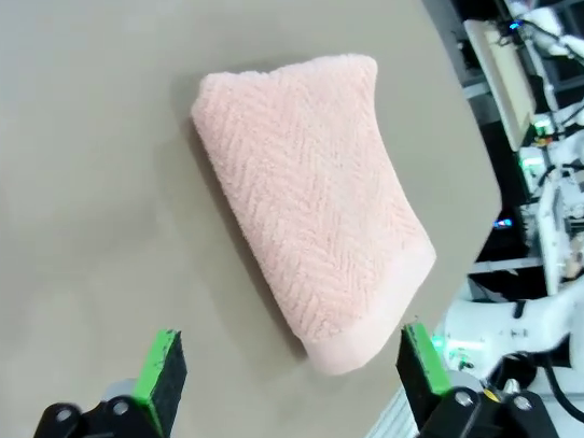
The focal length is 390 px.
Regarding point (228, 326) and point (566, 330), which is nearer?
point (228, 326)

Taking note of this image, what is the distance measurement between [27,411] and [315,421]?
252mm

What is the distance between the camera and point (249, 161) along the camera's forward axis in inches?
10.80

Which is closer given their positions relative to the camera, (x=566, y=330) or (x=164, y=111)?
(x=164, y=111)

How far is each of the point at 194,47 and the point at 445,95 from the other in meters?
0.545

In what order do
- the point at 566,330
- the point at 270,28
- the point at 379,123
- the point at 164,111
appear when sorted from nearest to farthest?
the point at 164,111, the point at 270,28, the point at 379,123, the point at 566,330

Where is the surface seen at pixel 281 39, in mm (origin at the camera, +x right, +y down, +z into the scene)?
(-11, -197, 398)

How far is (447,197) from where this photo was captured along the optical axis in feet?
1.993

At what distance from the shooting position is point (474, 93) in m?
1.624

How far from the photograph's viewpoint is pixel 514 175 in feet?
4.967

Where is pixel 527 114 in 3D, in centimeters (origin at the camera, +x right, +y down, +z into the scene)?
(128.3, -57.8, 181.6)

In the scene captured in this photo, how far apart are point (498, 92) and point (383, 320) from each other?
1491mm

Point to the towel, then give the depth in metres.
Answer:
[309, 207], 0.301 metres

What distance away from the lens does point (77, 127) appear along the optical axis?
238 mm

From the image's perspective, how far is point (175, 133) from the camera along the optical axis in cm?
29.2

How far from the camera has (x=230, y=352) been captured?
0.954 ft

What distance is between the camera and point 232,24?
353 mm

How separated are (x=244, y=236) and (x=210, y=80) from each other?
0.128 m
